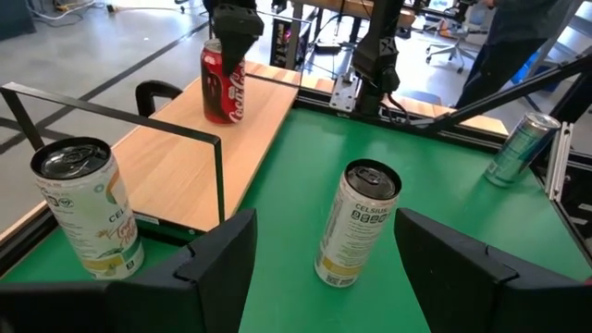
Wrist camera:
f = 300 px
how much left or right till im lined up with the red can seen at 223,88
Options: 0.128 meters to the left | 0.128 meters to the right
0.128 meters to the left
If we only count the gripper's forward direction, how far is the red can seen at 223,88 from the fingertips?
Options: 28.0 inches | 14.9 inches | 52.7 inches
14.9 inches
